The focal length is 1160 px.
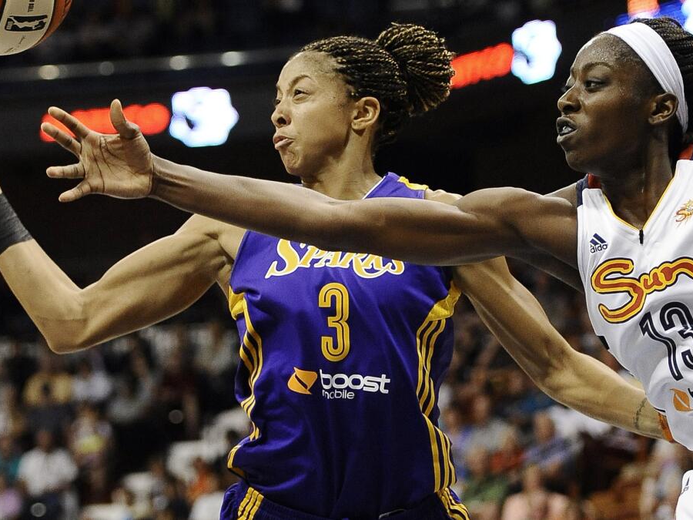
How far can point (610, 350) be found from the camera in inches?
116

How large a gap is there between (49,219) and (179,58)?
4.70 meters

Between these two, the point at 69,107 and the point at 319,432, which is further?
the point at 69,107

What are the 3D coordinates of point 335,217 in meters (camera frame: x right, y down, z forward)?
(-0.03, -0.10, 2.78)

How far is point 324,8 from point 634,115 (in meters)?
13.4

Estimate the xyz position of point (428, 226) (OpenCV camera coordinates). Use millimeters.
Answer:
(204, -84, 2896)

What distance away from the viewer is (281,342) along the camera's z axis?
3342 millimetres

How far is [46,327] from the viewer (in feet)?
11.6

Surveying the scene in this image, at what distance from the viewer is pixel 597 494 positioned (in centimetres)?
799

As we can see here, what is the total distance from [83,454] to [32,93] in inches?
218

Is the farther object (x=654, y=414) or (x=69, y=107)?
(x=69, y=107)

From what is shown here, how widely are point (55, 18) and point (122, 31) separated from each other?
12783 mm

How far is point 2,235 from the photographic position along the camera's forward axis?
3476 millimetres

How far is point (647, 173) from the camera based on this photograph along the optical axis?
2.90m

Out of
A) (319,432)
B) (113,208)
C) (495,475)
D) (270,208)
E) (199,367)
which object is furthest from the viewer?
(113,208)

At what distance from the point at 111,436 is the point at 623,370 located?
231 inches

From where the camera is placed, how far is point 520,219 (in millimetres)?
2935

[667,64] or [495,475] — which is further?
[495,475]

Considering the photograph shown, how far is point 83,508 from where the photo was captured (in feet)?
38.1

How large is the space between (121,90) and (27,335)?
3.42m

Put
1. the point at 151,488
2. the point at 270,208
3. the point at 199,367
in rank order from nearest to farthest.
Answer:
1. the point at 270,208
2. the point at 151,488
3. the point at 199,367

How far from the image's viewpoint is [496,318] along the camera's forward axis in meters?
3.56

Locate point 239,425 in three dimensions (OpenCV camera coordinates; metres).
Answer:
(-1.10, 1.70, 11.92)
